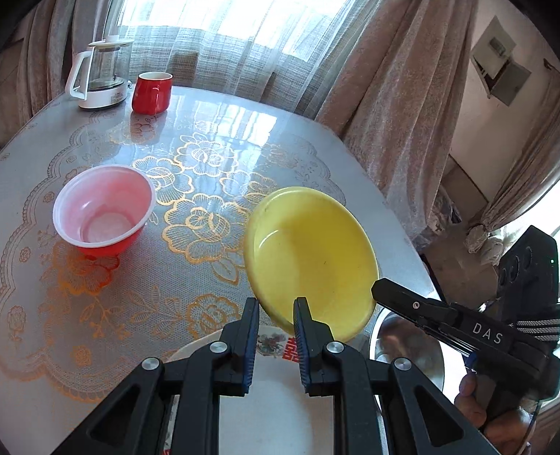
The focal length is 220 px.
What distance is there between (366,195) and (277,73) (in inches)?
28.15

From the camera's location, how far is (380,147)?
865 millimetres

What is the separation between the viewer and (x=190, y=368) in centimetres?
5.9

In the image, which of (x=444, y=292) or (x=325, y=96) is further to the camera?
(x=444, y=292)

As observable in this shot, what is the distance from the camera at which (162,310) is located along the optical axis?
0.609 feet

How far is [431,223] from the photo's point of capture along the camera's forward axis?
1.744 meters

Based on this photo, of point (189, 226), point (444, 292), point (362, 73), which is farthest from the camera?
point (444, 292)

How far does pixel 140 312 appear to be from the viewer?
6.81 inches

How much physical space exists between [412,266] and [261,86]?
925mm

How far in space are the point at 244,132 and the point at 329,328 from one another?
0.484 meters

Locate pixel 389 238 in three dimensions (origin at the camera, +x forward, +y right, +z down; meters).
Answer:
(0.461, 0.246, 0.021)

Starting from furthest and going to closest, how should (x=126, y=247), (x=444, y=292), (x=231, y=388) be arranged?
(x=444, y=292) → (x=126, y=247) → (x=231, y=388)

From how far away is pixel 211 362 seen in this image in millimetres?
64

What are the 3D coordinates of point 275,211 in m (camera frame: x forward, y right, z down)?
(0.163, -0.003, -0.012)

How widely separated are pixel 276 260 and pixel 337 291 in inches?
2.32

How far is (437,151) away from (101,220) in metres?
1.481

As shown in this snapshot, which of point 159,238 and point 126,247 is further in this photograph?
point 159,238

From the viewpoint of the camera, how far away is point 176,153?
13.46 inches

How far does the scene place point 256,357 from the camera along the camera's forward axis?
0.158 metres

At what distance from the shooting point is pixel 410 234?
134.7cm

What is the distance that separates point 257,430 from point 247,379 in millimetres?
144

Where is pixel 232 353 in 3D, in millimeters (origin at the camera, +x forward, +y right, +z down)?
(73, -18, 46)

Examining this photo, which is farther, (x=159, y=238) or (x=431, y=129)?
(x=431, y=129)
